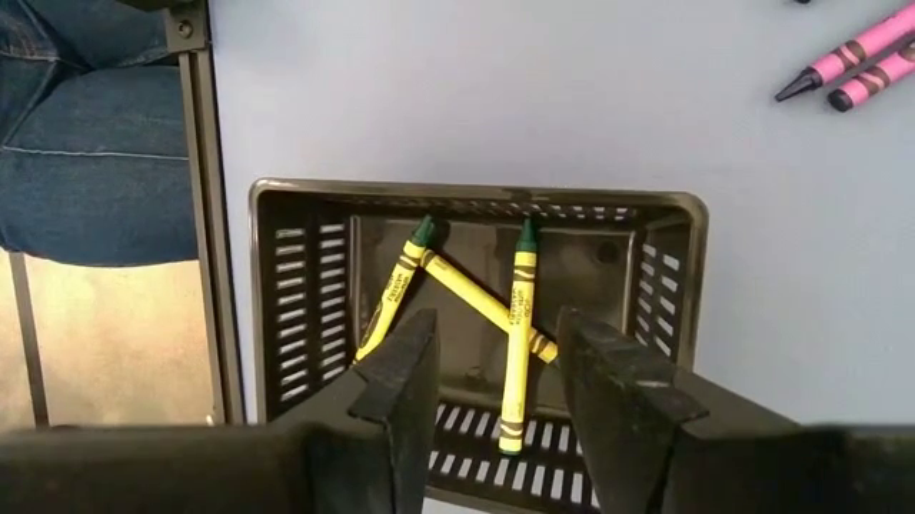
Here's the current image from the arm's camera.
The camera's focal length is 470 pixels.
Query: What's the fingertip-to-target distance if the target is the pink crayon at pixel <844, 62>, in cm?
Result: ~14.9 centimetres
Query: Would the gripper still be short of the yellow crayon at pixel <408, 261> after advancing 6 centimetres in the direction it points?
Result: yes
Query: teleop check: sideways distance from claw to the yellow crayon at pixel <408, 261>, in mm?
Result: 30 millimetres to the left
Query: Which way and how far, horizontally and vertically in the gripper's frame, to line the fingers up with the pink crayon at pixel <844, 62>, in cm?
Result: 11.7 centimetres to the right; 6.2 centimetres up
